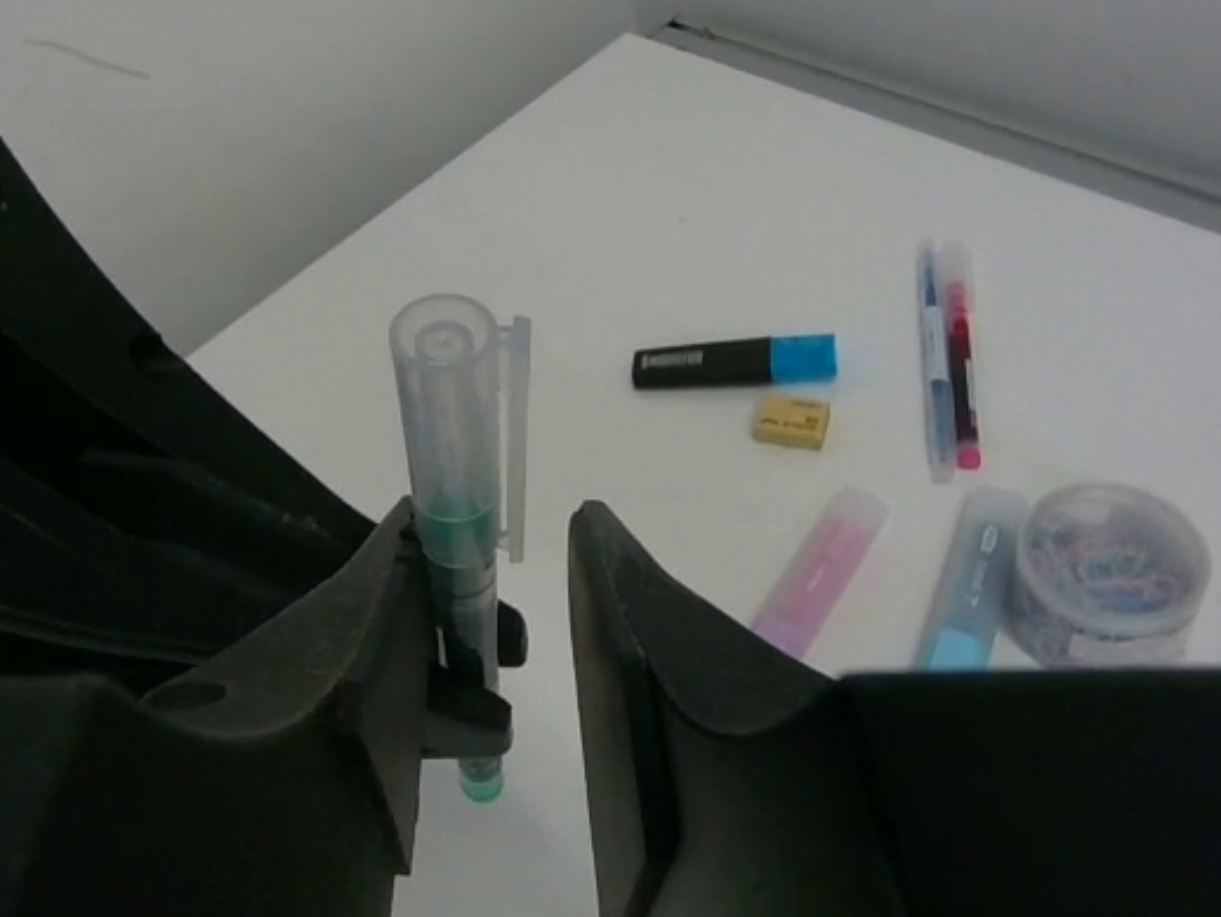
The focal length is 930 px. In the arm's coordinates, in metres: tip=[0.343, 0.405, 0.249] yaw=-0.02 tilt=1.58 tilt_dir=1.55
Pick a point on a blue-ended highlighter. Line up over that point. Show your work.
Blue-ended highlighter: pixel (965, 618)
Going straight down, the gripper lands at: (704, 911)
Gap right in the picture ≈ 0.118 m
Gap up in the picture ≈ 0.092 m
Picture right, in the arm's axes = (cos(yaw), sin(yaw)) = (cos(-0.02), sin(-0.02)) = (1.000, -0.020)
Picture up, in the arm's axes = (-sin(yaw), cos(yaw)) = (0.020, 1.000)
Move = gap right × picture right + gap up × picture up = 0.118 × (1.000, -0.020) + 0.092 × (0.020, 1.000) = (0.120, 0.090) m
Goal = tip + move = (0.343, 0.405) + (0.120, 0.090) = (0.463, 0.495) m
Length of the move = √(0.120² + 0.090²) = 0.150 m
Lined up before the move (within 0.02 m)? 0.150 ≥ 0.02, so no
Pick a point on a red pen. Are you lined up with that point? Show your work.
Red pen: pixel (955, 267)
Going straight down, the gripper lands at: (704, 911)
Gap right in the picture ≈ 0.176 m
Gap up in the picture ≈ 0.292 m
Picture right, in the arm's axes = (cos(yaw), sin(yaw)) = (cos(-0.02), sin(-0.02)) = (1.000, -0.020)
Picture up, in the arm's axes = (-sin(yaw), cos(yaw)) = (0.020, 1.000)
Move = gap right × picture right + gap up × picture up = 0.176 × (1.000, -0.020) + 0.292 × (0.020, 1.000) = (0.182, 0.288) m
Goal = tip + move = (0.343, 0.405) + (0.182, 0.288) = (0.525, 0.693) m
Length of the move = √(0.182² + 0.288²) = 0.341 m
Lined up (within 0.02 m)? 0.341 ≥ 0.02, so no
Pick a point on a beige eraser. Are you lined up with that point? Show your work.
Beige eraser: pixel (788, 420)
Going straight down, the gripper lands at: (704, 911)
Gap right in the picture ≈ 0.071 m
Gap up in the picture ≈ 0.205 m
Picture right, in the arm's axes = (cos(yaw), sin(yaw)) = (cos(-0.02), sin(-0.02)) = (1.000, -0.020)
Picture up, in the arm's axes = (-sin(yaw), cos(yaw)) = (0.020, 1.000)
Move = gap right × picture right + gap up × picture up = 0.071 × (1.000, -0.020) + 0.205 × (0.020, 1.000) = (0.075, 0.204) m
Goal = tip + move = (0.343, 0.405) + (0.075, 0.204) = (0.418, 0.609) m
Length of the move = √(0.075² + 0.204²) = 0.217 m
Lined up (within 0.02 m)? 0.217 ≥ 0.02, so no
